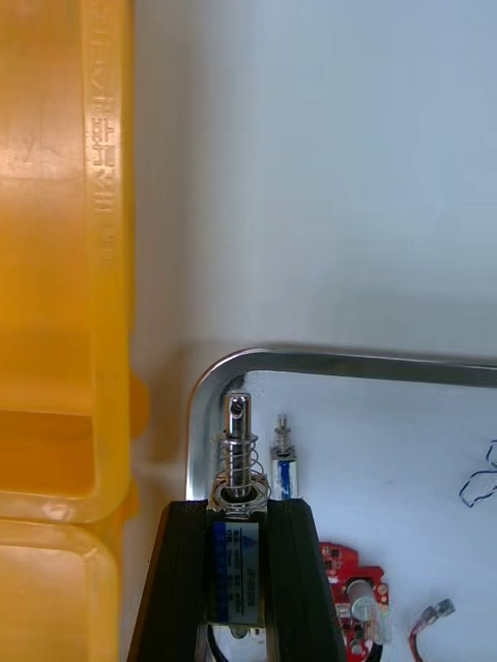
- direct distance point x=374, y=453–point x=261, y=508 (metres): 0.17
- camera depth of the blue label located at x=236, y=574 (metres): 0.09
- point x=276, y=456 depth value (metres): 0.23
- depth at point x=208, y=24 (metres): 0.20
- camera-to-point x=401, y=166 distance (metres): 0.21
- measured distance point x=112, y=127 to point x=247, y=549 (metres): 0.14
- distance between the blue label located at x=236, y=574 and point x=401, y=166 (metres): 0.20
